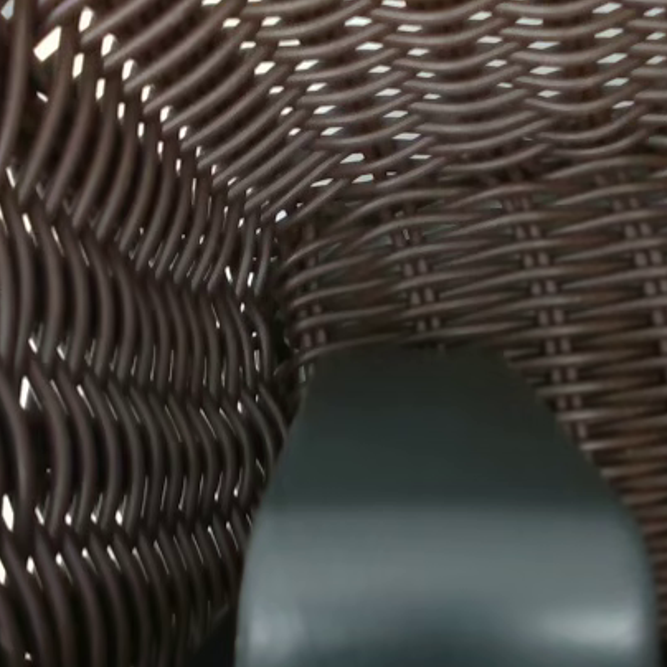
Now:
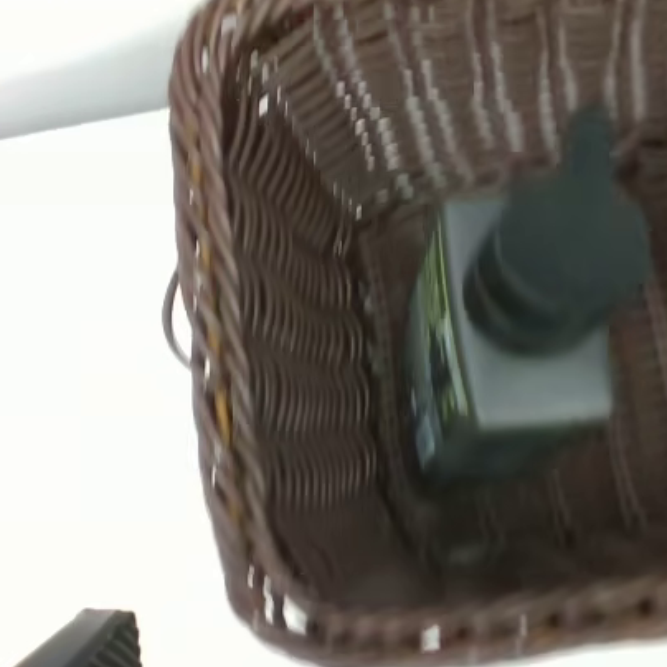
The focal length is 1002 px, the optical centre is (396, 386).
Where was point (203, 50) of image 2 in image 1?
out of view
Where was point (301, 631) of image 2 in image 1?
out of view
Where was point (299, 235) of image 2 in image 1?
[162, 279]
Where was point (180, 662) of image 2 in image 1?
out of view
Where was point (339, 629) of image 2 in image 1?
out of view
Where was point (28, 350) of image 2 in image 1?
out of view
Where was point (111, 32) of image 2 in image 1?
out of view
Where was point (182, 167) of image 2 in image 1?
out of view
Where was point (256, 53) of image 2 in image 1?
out of view
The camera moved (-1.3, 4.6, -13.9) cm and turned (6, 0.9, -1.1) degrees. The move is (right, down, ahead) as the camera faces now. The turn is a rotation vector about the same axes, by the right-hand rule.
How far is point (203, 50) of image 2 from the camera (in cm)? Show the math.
Same point in image 1: out of view, so can't triangulate
Depth by eye ≈ 26.9 cm
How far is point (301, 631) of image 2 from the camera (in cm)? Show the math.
Same point in image 1: out of view, so can't triangulate
Depth by eye ≈ 23.2 cm
